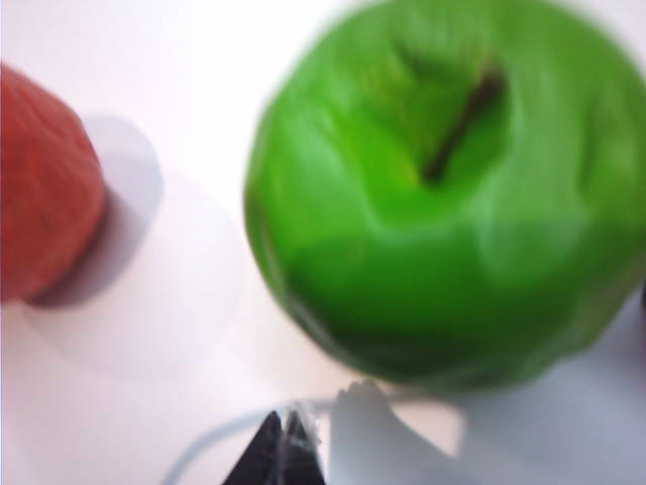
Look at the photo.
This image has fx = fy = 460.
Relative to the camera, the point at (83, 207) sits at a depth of 6in.
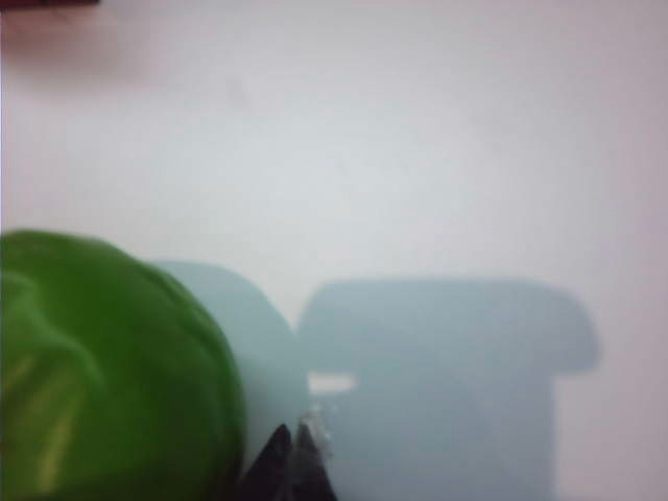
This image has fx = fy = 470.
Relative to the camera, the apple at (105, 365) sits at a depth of 3in.
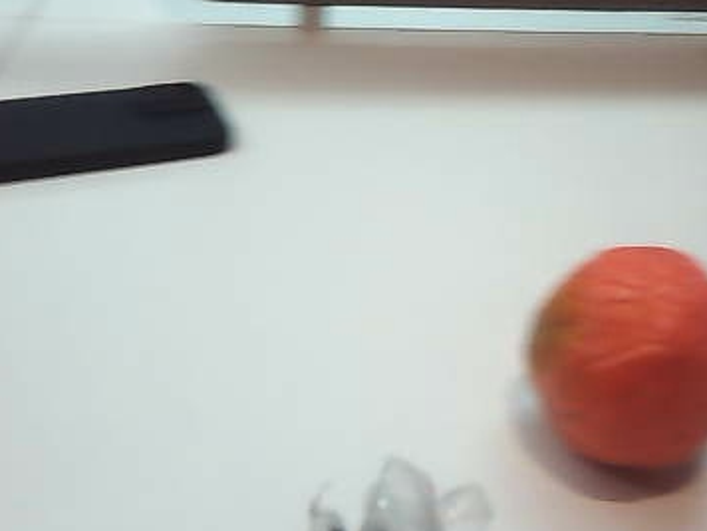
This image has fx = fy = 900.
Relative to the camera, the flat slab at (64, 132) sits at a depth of 20in.
